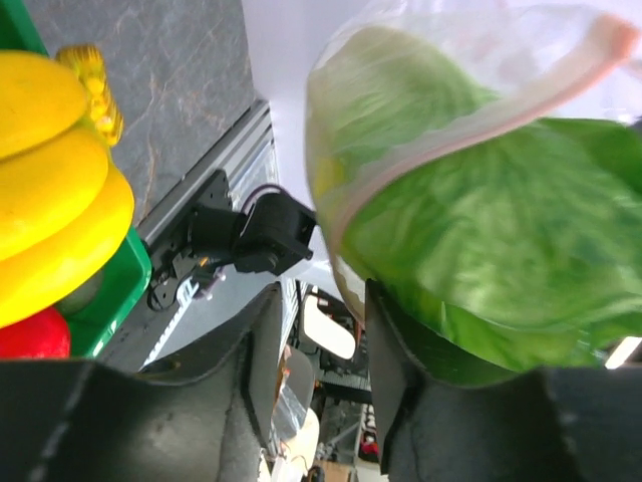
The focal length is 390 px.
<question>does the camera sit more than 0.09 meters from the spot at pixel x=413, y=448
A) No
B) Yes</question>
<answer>A)</answer>
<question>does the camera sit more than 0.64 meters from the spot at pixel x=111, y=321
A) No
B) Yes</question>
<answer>A)</answer>
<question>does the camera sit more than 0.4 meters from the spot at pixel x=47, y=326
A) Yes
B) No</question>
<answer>B)</answer>
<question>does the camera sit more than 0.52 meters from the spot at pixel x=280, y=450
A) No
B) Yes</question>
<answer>B)</answer>
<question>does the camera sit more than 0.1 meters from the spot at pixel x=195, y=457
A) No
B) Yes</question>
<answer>A)</answer>
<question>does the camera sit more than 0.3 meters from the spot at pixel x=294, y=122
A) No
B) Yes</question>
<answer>B)</answer>
